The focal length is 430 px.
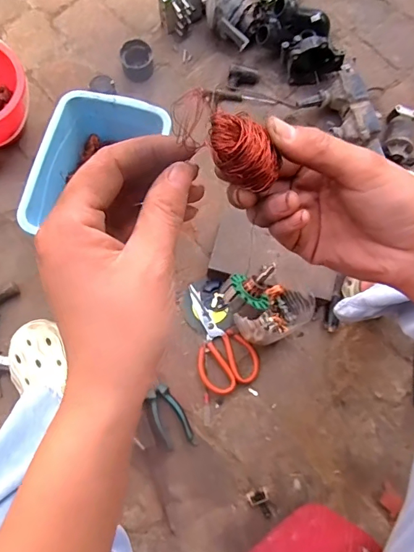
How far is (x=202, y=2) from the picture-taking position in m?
0.872

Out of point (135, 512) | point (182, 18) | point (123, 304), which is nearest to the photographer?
point (123, 304)

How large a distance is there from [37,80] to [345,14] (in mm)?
669

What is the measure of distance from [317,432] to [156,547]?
1.087ft

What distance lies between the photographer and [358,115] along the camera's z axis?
0.813 meters

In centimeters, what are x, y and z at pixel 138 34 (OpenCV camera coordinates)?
(-14.3, -50.7, 89.6)

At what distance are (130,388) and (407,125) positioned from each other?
833 millimetres

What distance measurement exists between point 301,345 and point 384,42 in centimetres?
66.9

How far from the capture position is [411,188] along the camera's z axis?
0.746 feet

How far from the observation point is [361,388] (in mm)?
770

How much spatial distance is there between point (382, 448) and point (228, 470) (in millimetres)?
276

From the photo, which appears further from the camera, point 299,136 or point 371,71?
point 371,71

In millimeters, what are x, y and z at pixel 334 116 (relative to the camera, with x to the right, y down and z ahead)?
(258, -323, 864)

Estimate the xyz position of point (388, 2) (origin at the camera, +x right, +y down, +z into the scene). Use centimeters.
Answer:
(39.6, -59.7, 93.0)

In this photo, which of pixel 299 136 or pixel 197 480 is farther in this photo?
pixel 197 480

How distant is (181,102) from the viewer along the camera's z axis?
34.25 inches

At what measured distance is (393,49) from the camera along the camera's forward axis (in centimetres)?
90.9

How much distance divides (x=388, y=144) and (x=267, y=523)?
72.7 cm

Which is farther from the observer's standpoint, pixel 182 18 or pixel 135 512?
pixel 182 18

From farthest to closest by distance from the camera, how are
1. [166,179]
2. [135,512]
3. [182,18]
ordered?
1. [182,18]
2. [135,512]
3. [166,179]

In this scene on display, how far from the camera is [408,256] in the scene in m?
0.245

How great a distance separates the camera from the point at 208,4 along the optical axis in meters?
0.830

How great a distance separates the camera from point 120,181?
20.5 cm
